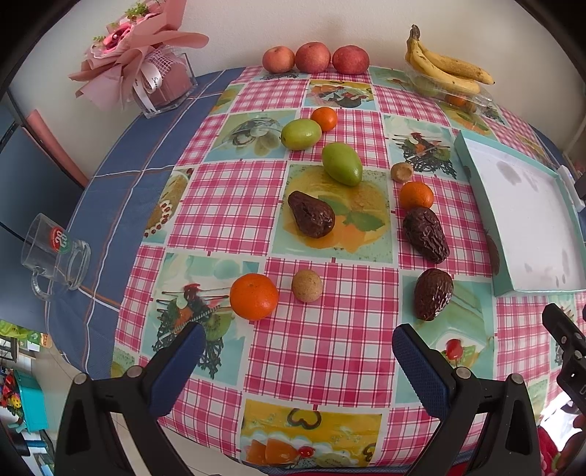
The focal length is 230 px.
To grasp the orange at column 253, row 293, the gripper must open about 3.8 centimeters.
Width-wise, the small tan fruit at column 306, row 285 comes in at 2.4 centimeters.
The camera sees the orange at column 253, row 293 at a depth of 16.4 centimeters.
